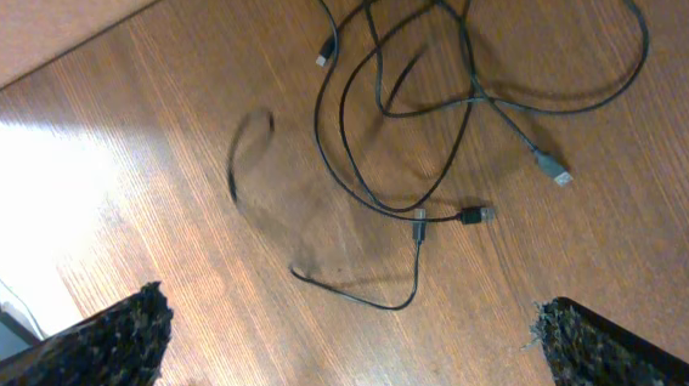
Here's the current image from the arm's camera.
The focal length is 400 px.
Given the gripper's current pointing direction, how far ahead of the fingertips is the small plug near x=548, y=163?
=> 258 millimetres.
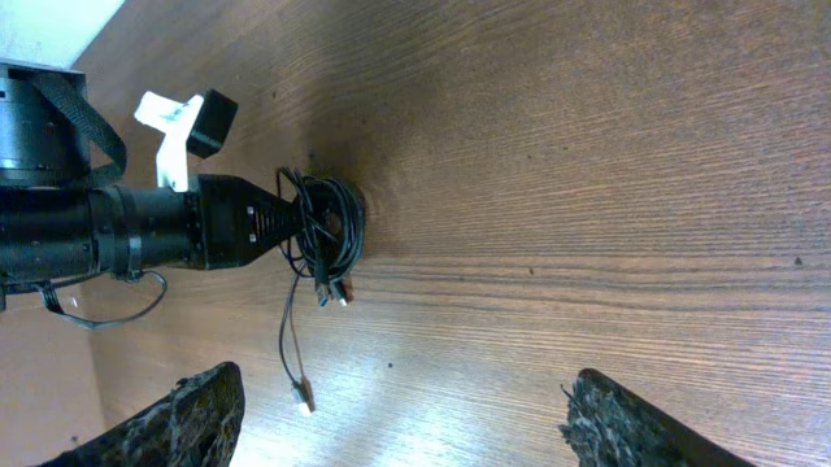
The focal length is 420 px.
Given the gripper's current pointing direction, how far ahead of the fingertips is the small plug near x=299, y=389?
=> 251 millimetres.
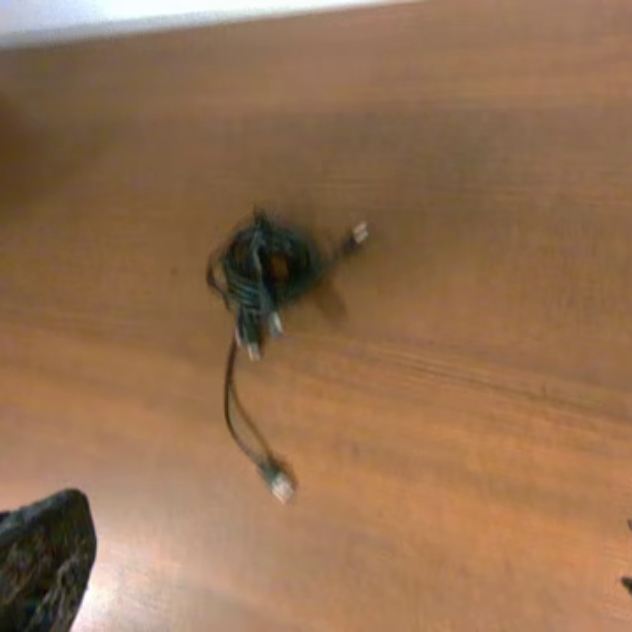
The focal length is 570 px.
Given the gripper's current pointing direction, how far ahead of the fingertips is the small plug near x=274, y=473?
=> 279 millimetres.
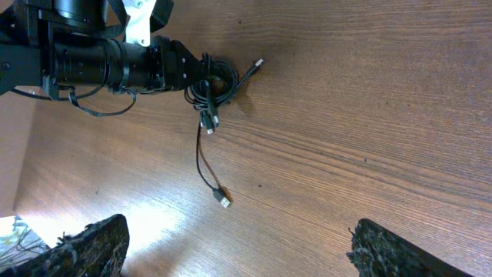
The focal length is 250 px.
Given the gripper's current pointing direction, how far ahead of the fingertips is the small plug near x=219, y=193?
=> 244 millimetres.
